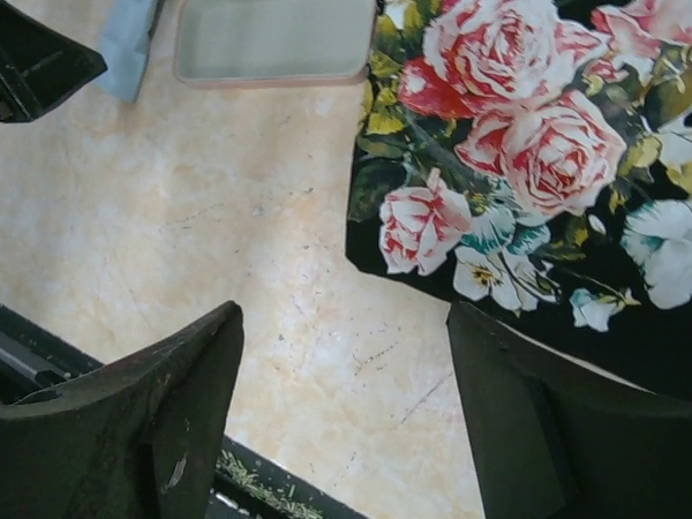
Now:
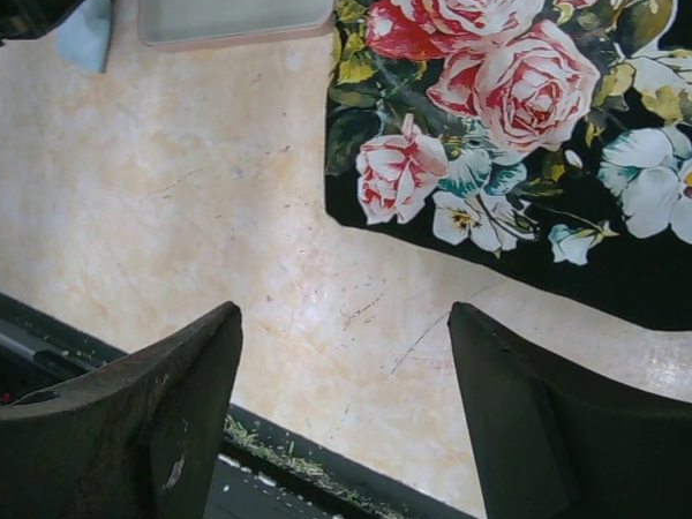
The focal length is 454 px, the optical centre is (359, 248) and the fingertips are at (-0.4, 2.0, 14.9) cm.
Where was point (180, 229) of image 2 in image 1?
[196, 260]
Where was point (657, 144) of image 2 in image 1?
[681, 217]
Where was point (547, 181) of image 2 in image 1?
[570, 245]
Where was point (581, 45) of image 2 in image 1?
[609, 116]
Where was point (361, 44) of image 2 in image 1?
[393, 98]
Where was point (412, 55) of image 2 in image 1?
[442, 113]
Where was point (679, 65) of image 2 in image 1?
out of view
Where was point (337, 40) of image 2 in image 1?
[369, 92]
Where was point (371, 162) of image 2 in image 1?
[395, 211]
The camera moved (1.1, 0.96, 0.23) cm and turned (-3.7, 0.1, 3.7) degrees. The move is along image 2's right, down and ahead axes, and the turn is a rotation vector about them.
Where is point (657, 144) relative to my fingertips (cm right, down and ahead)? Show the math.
In image 1: (681, 217)
Lens distortion: small
Without the rotation = (681, 217) rotated by (3.7, -0.1, -3.7) degrees = (679, 167)
Parallax in y = 167 - 144 = 23 px
Pixels from centre = 167 - 248 = -81 px
Depth = (focal length · move down - pixels from centre · move ahead) / parallax = (454 · 0.96 - (-81) · 0.23) / 23 = (435.84 - (-18.63)) / 23 = 454.47 / 23 = 19.8 cm
Right of the camera ≈ 13.2 cm
Down from the camera ≈ -4.6 cm
Offset = (right, down, depth) - fingertips = (13.2, -4.6, 19.8) - (-0.4, 2.0, 14.9) = (13.6, -6.6, 4.9) cm
If I closed now, would that point be between the fingertips? no
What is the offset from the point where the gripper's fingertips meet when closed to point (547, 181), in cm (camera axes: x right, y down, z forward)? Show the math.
In image 1: (570, 245)
Lens distortion: small
Without the rotation = (570, 245) rotated by (3.7, -0.1, -3.7) degrees = (568, 202)
Parallax in x = 568 - 547 = 21 px
Pixels from centre = 568 - 359 = 209 px
Depth = (focal length · move right - pixels from centre · move ahead) / parallax = (454 · 1.1 - 209 · 0.23) / 21 = (499.4 - 48.07) / 21 = 451.33 / 21 = 21.5 cm
Right of the camera = (x - centre x) · depth / focal length = (547 - 359) · 21.5 / 454 = 8.9 cm
Down from the camera = (y - centre y) · depth / focal length = (181 - 248) · 21.5 / 454 = -3.2 cm
Offset = (right, down, depth) - fingertips = (8.9, -3.2, 21.5) - (-0.4, 2.0, 14.9) = (9.3, -5.2, 6.6) cm
If I closed now, would that point be between the fingertips? no
